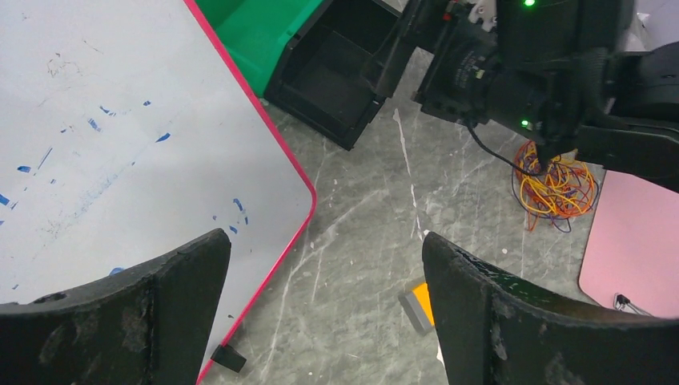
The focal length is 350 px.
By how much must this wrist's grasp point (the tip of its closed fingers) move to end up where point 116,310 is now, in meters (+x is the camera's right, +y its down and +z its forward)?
(-0.041, 0.007, -0.076)

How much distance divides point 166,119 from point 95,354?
17.9 centimetres

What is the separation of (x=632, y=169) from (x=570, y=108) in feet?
0.169

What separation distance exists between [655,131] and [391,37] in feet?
0.710

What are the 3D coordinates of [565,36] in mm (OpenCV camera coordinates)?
(133, -93, 200)

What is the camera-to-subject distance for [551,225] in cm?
48.2

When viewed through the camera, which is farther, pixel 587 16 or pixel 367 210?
pixel 367 210

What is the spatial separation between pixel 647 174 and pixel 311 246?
0.291 metres

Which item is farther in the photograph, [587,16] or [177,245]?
[177,245]

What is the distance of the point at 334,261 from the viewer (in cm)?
39.0

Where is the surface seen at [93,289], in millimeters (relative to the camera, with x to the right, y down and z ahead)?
(-59, 23, 83)

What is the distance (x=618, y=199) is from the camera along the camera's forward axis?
530 millimetres

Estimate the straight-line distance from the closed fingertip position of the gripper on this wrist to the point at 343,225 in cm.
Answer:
25.8

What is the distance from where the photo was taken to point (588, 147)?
0.217 metres

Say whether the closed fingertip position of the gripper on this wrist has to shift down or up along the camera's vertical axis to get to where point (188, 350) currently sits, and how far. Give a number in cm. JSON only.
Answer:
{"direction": "down", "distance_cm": 3.2}

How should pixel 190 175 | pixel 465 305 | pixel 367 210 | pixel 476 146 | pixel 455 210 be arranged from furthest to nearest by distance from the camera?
pixel 476 146 > pixel 455 210 > pixel 367 210 > pixel 190 175 > pixel 465 305

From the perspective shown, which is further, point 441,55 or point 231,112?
point 441,55

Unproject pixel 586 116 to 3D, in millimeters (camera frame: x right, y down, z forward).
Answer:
(154, -48, 212)

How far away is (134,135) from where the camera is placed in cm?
20.3

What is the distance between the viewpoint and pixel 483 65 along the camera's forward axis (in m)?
0.273

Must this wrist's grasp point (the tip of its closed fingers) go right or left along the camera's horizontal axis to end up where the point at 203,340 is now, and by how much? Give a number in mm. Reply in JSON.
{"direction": "left", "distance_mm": 41}

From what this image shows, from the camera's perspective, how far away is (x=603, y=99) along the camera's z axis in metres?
0.209

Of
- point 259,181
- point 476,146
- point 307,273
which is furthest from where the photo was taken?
point 476,146

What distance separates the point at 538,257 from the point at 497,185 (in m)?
0.108

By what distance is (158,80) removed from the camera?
0.206 meters

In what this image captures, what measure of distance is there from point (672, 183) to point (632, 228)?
40.0 centimetres

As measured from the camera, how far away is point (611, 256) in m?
0.488
